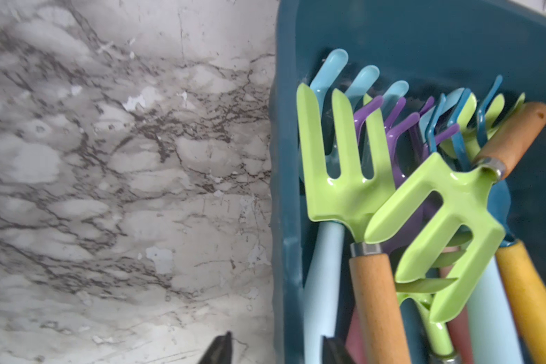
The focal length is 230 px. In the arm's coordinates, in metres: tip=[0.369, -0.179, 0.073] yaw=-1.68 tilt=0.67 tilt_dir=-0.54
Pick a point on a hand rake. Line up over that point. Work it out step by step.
Hand rake: pixel (472, 209)
Where the gripper would land: (274, 346)
Gap right in the picture ≈ 0.121 m
Gap up in the picture ≈ 0.056 m
Picture right, in the arm's axes = (cos(yaw), sin(yaw)) = (cos(-1.68), sin(-1.68)) = (-0.109, -0.994)
Picture up, in the arm's axes = (-sin(yaw), cos(yaw)) = (0.994, -0.109)
Move = gap right × picture right + gap up × picture up = 0.121 × (-0.109, -0.994) + 0.056 × (0.994, -0.109) = (0.042, -0.126) m
Target = tip + move = (0.369, -0.179) + (0.042, -0.126) = (0.411, -0.305) m
Distance to move = √(0.042² + (-0.126)²) = 0.133 m
Already lined up (within 0.02 m)? 0.133 ≥ 0.02, so no
